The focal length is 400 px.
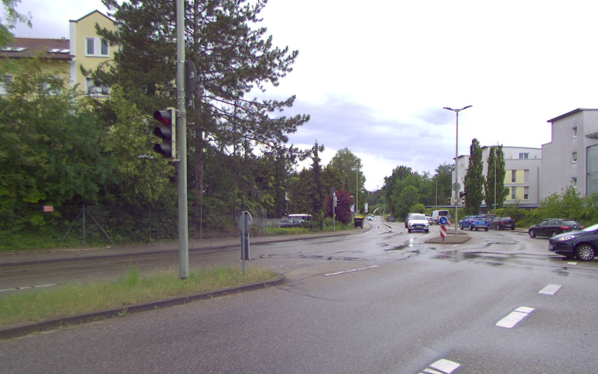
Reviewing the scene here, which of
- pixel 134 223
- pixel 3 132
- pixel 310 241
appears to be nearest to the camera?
pixel 3 132

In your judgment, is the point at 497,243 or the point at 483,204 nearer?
the point at 497,243

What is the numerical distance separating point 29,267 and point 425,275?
38.2ft

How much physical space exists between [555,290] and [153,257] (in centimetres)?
1277

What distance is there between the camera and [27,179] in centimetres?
1478

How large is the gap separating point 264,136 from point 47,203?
398 inches

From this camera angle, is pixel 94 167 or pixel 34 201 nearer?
pixel 34 201

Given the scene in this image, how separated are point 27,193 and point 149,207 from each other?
487 centimetres

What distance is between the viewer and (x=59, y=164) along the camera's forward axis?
49.5ft

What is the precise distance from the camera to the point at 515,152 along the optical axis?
238 feet

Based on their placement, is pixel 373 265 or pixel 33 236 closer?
pixel 373 265

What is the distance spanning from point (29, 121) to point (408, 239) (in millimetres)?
30699

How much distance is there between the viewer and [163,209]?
730 inches

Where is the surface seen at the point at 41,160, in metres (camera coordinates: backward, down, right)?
(-14.20, -0.91, -9.22)

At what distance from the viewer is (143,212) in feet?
59.4

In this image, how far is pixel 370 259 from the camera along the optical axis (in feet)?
43.6

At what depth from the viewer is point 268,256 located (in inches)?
581

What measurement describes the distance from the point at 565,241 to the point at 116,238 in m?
17.4

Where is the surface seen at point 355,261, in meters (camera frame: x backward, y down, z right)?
(-12.93, 2.30, 1.81)

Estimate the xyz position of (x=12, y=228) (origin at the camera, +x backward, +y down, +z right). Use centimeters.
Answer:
(-1419, 144, -1041)

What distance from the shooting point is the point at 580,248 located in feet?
46.2

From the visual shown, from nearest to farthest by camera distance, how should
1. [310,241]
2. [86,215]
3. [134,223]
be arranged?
[86,215] < [134,223] < [310,241]

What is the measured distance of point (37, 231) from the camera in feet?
49.4
